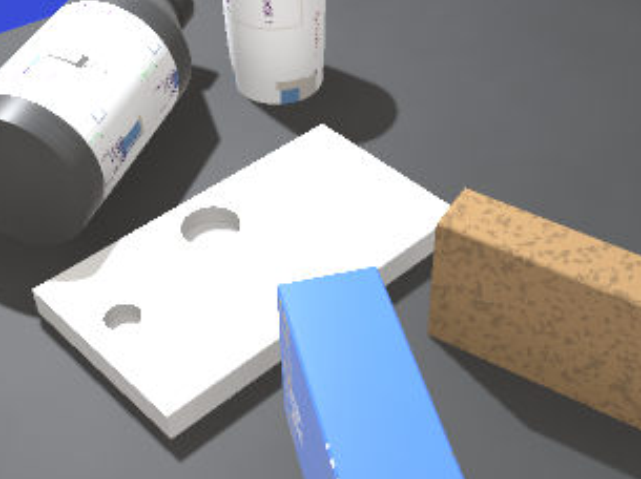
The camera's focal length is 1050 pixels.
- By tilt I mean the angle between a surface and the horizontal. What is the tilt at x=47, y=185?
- 90 degrees
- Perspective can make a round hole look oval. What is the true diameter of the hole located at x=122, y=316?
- 1.4 cm
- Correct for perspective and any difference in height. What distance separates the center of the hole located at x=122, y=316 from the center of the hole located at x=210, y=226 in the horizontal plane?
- 5.8 cm
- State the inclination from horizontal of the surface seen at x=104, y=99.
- 51 degrees
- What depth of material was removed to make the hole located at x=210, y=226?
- 0.9 cm
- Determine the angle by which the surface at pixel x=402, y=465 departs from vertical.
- 90 degrees
